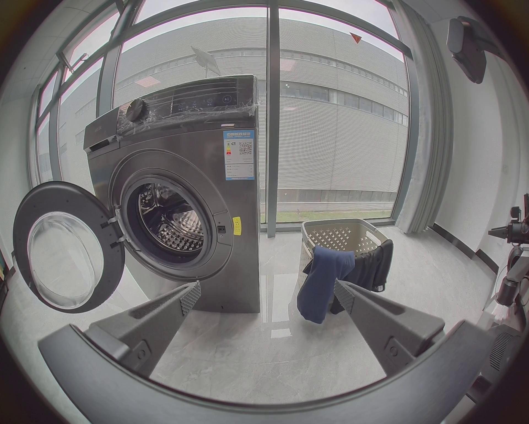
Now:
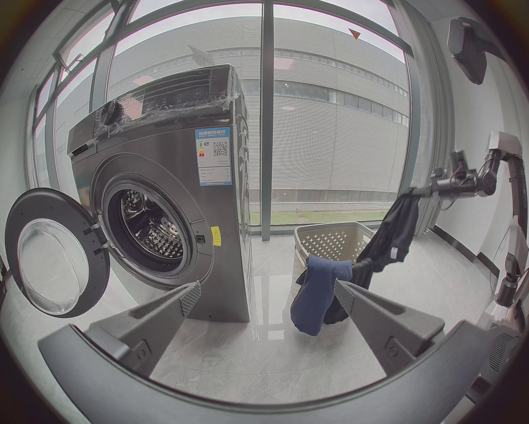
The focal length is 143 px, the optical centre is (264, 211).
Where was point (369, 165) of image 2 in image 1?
[369, 165]
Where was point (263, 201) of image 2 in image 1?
[269, 199]
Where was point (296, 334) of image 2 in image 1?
[303, 323]
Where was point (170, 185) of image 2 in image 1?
[196, 179]
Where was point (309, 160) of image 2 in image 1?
[312, 161]
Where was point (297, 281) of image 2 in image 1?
[304, 271]
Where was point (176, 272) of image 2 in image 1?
[194, 263]
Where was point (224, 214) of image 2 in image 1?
[245, 206]
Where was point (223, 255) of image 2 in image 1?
[241, 245]
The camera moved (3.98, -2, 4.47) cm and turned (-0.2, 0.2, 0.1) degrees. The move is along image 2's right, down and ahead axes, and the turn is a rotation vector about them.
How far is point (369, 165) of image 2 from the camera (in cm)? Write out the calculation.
Match in image 1: (369, 165)
Lens distortion: too large to triangulate
Depth ≈ 106.8 cm
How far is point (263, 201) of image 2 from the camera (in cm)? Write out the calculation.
Match in image 1: (269, 199)
Lens distortion: small
Without the rotation = (269, 199) rotated by (0.2, -0.2, -0.1) degrees = (268, 198)
Disparity in x = 268 − 263 = 5 px, too small to triangulate
Depth ≈ 97.2 cm
